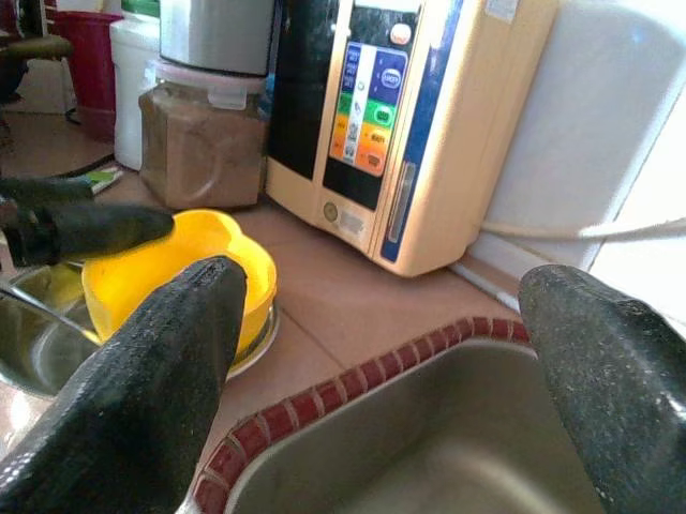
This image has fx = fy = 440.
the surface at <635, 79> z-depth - 14.5 inches
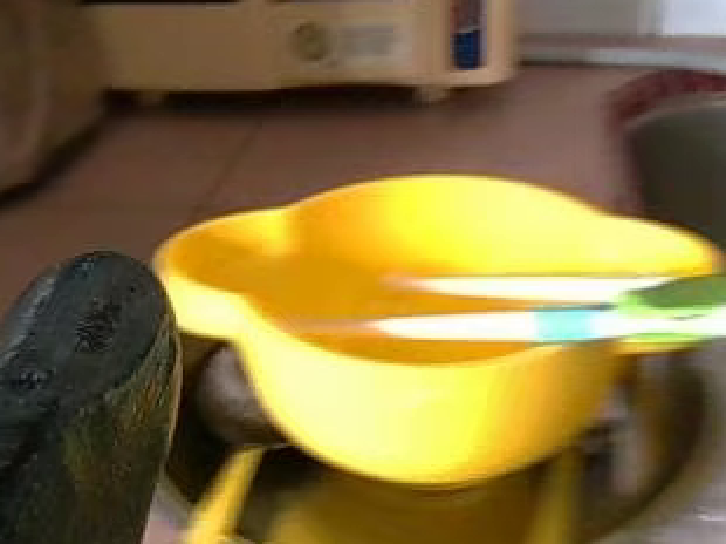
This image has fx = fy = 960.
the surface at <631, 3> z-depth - 23.8 inches
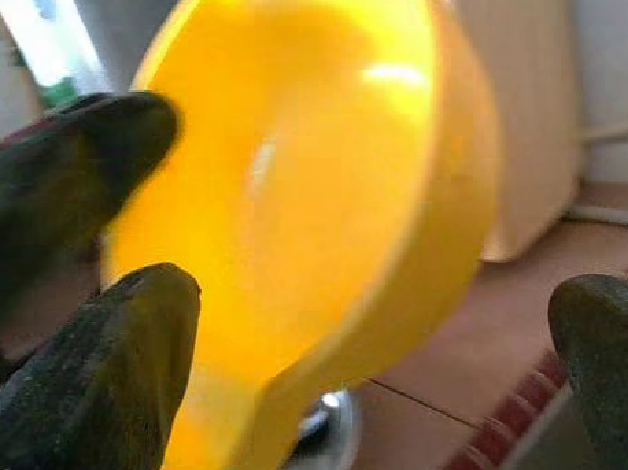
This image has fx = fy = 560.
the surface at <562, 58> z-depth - 13.6 inches
